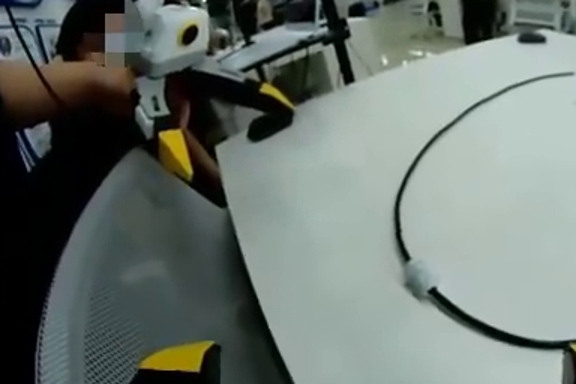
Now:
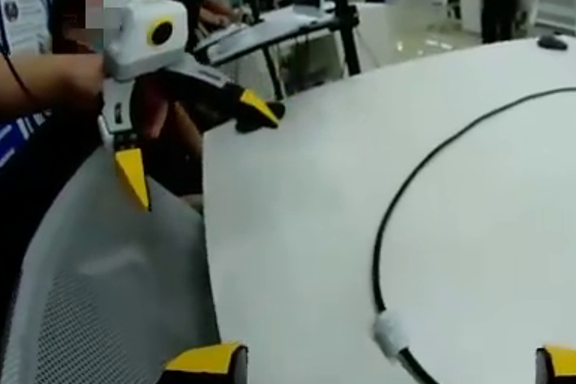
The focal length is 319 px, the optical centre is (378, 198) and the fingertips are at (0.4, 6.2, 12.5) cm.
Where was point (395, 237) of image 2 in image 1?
[410, 208]
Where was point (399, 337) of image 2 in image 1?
[428, 277]
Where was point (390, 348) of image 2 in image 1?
[420, 289]
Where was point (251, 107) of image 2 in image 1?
[270, 97]
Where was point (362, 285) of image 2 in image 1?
[386, 246]
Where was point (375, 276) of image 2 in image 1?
[398, 236]
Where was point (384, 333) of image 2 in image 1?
[414, 276]
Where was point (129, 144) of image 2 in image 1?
[170, 127]
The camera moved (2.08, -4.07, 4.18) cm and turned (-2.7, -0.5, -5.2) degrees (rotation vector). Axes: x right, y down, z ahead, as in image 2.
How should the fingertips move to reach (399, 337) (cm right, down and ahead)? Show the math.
In image 1: (428, 277)
Lens distortion: too large to triangulate
Estimated depth ≈ 20.7 cm
Right of the camera ≈ 1.4 cm
Down from the camera ≈ 9.7 cm
From the fingertips = (right, down, depth) - fingertips = (1.4, 9.7, 20.7) - (0.4, 6.2, 12.5) = (1.0, 3.5, 8.2) cm
Between the fingers? no
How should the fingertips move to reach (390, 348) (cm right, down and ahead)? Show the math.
In image 1: (420, 289)
Lens distortion: too large to triangulate
Estimated depth ≈ 21.2 cm
Right of the camera ≈ 0.9 cm
Down from the camera ≈ 10.9 cm
From the fingertips = (right, down, depth) - fingertips = (0.9, 10.9, 21.2) - (0.4, 6.2, 12.5) = (0.5, 4.7, 8.7) cm
Between the fingers? no
